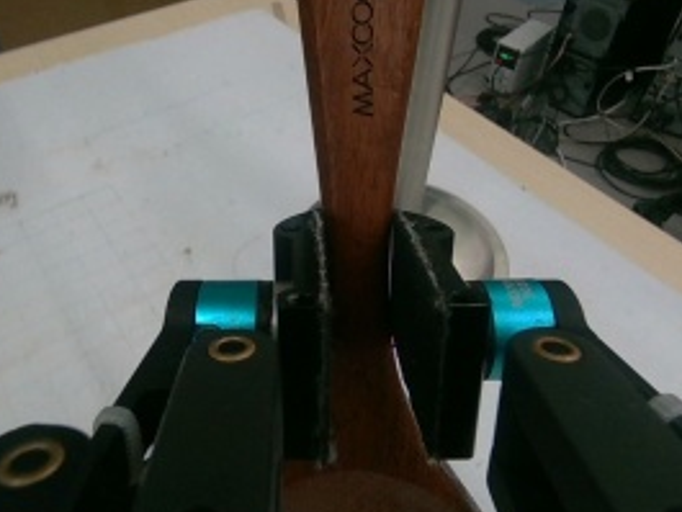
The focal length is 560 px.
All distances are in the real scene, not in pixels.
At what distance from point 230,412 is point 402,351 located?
4.4 cm

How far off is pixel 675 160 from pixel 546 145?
319mm

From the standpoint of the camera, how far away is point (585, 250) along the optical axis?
1.340ft

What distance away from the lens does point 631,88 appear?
5.176 feet

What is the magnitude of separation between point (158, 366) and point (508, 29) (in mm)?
2225

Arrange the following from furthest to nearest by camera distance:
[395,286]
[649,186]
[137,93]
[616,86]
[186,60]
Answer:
[616,86] > [649,186] > [186,60] > [137,93] > [395,286]

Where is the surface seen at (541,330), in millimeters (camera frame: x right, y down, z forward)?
(25, 9, 74)

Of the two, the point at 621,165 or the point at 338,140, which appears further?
the point at 621,165

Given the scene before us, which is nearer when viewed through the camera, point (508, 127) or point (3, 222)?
point (3, 222)

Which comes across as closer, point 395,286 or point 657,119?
point 395,286

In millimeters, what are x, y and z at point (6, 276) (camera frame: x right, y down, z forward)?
(-226, 14, 362)

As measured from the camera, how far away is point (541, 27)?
67.28 inches

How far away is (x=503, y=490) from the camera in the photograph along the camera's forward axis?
0.075m

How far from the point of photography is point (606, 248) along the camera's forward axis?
411mm

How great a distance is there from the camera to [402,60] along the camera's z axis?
0.268ft

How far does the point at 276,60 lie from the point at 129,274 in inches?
11.77

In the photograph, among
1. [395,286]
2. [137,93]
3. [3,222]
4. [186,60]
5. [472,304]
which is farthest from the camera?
[186,60]

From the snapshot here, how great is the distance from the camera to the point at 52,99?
50.3cm

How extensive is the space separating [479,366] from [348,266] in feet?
0.106

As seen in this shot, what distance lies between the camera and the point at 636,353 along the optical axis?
1.157 feet

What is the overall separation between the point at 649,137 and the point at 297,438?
176.0 cm

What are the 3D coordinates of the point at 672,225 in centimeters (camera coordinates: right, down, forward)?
(74.9, -7.1, 131.7)

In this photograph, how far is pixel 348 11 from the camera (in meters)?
0.079
